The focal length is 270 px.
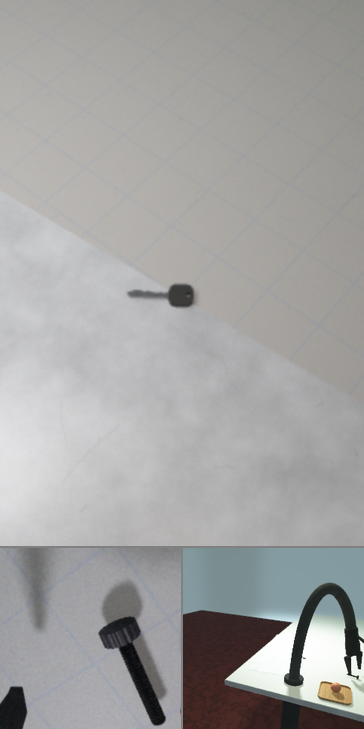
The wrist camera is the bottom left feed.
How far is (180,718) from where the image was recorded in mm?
155

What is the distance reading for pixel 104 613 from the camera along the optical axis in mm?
139

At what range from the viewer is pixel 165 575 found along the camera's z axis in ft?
0.417

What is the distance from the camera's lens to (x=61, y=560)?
132mm

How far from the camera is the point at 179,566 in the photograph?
0.124 m

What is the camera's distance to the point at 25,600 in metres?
0.143

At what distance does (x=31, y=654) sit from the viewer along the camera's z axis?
0.506 ft
